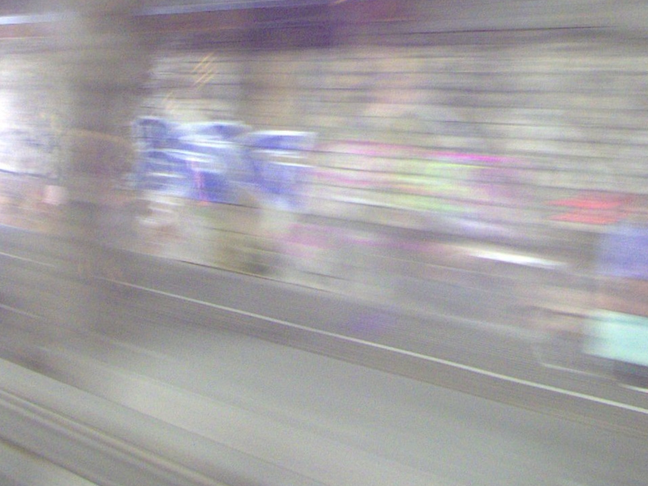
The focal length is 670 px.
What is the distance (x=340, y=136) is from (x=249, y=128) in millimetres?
1789

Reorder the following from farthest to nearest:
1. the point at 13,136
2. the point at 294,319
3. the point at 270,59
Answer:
the point at 13,136 → the point at 270,59 → the point at 294,319

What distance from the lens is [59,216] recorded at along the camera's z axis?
3.34 m

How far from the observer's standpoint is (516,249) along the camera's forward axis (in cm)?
831

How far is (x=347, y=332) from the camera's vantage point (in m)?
7.25

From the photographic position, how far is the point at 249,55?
1096 centimetres

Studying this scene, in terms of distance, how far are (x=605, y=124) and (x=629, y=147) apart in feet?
1.28

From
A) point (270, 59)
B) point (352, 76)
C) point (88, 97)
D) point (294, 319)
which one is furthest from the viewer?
point (270, 59)

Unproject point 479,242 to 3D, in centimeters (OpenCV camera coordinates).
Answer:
(202, -1, 862)

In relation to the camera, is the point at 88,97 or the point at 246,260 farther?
the point at 246,260

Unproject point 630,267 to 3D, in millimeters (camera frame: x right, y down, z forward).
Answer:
(2714, 208, 5800)

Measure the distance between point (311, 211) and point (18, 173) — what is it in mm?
7649

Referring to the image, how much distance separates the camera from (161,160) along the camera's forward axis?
1208 cm

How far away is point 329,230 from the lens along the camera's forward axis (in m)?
9.84

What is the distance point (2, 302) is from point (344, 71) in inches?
218

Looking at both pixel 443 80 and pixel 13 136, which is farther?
pixel 13 136

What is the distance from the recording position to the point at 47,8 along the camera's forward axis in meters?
3.38

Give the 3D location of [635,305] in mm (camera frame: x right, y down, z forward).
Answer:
(2723, 527, 5729)

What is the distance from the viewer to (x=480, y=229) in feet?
28.5

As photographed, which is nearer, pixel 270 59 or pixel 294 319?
pixel 294 319

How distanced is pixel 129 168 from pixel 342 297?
6235 mm

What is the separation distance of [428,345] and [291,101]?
4.97 m

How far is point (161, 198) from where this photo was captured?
469 inches
